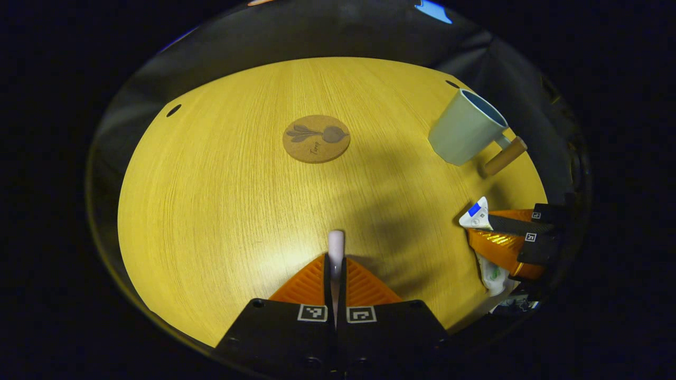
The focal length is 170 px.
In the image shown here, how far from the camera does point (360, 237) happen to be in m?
0.172

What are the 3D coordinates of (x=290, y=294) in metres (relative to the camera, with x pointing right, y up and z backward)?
(-0.029, -0.073, -0.085)

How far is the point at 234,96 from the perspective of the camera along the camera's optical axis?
24.8 cm

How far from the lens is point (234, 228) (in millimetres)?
164

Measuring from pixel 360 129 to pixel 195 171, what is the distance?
0.258 m

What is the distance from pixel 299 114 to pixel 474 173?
1.012 ft

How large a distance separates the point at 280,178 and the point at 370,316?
179 millimetres

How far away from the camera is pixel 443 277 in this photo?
0.513 feet

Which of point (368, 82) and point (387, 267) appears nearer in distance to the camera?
point (387, 267)

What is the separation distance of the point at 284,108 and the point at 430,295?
36.9 cm

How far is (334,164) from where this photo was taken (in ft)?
0.660

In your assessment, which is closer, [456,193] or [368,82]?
[456,193]

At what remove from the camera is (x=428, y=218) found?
184 mm

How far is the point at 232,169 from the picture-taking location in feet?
0.628

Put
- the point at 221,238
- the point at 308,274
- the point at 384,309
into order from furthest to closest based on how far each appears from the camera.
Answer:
the point at 221,238
the point at 308,274
the point at 384,309

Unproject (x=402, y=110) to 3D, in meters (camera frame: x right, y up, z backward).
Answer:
(0.113, 0.162, -0.248)

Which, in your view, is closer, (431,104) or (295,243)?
(295,243)

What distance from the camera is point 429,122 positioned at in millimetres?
245

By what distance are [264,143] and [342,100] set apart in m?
0.153

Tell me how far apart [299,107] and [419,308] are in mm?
301

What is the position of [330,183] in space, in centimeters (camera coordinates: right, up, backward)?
(-0.7, 1.1, -19.2)

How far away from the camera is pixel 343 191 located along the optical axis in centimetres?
19.0

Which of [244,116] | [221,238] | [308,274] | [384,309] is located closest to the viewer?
[384,309]
